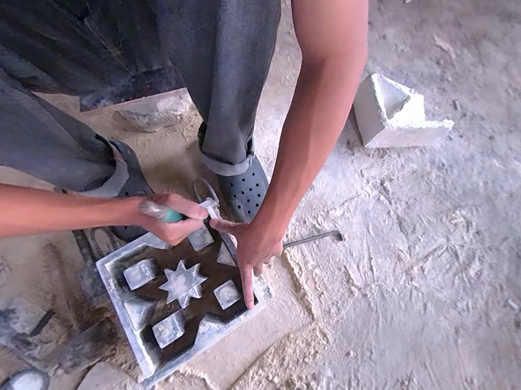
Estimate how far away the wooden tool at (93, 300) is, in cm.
49.8
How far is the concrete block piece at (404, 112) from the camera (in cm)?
61.0
